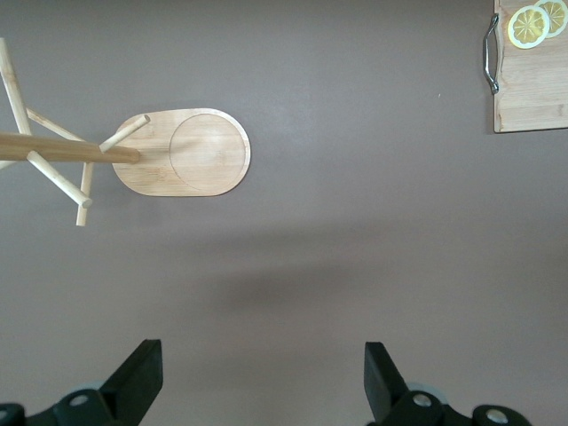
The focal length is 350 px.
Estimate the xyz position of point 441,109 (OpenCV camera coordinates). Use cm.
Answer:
(24.6, -17.0, 54.3)

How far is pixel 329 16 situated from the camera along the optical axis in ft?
1.702

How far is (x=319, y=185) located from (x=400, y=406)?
1.534 ft

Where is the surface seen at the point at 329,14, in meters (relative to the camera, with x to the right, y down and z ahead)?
(0.065, -0.307, 0.518)

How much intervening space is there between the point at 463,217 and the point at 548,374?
1.107 feet

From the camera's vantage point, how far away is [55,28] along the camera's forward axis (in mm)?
512

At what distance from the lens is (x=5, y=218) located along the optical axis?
1.807ft

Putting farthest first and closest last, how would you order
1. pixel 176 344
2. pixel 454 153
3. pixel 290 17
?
pixel 176 344, pixel 454 153, pixel 290 17

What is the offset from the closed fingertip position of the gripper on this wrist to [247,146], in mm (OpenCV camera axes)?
(-51, -171, 371)

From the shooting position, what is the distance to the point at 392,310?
1.940ft

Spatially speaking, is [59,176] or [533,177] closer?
[59,176]

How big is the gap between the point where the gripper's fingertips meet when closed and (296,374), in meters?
0.491

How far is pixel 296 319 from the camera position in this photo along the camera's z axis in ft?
1.933

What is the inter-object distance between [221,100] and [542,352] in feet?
2.320

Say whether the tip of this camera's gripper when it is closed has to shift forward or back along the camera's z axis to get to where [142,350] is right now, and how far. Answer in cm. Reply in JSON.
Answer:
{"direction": "back", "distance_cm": 2.7}

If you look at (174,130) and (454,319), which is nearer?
(174,130)

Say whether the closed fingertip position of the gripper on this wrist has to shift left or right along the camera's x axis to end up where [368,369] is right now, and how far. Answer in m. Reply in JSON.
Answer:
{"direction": "right", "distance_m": 0.044}

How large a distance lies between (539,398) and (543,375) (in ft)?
0.150

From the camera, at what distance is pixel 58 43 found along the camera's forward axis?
0.515 m

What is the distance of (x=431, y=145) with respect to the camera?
1.808 feet

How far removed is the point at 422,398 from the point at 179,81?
0.539 m

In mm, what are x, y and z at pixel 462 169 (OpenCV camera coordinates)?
(287, -76, 558)

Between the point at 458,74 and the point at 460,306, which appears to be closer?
the point at 458,74

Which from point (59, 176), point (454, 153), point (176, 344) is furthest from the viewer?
point (176, 344)

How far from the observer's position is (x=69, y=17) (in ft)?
1.673

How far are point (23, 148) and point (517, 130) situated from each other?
64.4cm

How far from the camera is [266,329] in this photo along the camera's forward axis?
59.0cm
